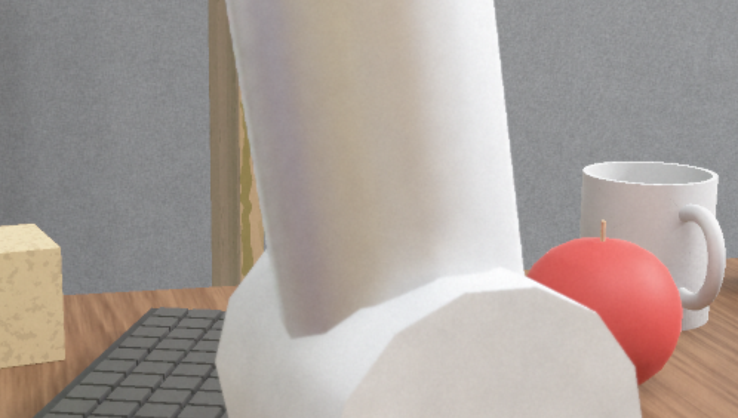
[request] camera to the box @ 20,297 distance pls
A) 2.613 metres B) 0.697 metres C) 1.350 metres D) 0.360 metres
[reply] B
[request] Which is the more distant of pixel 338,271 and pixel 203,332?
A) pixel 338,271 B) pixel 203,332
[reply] B
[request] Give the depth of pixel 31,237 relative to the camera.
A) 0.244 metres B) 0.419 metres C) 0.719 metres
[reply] C
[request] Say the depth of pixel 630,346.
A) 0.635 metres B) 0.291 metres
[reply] A
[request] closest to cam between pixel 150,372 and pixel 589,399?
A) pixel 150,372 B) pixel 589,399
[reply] B
